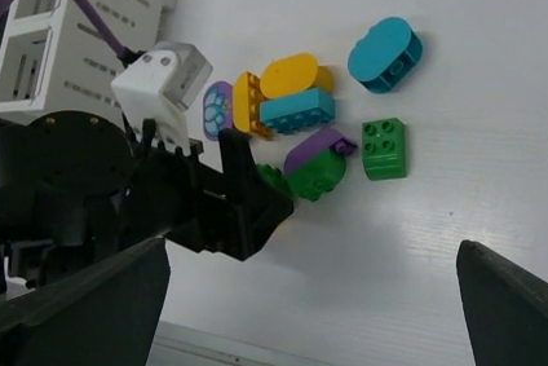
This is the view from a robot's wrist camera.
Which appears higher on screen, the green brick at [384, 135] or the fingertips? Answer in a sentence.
The green brick at [384, 135] is higher in the 2D image.
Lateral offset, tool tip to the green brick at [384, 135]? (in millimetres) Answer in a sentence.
The lateral shift required before the jaws line up with the green brick at [384, 135] is 49 mm right.
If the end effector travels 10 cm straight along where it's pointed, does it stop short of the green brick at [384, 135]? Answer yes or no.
yes
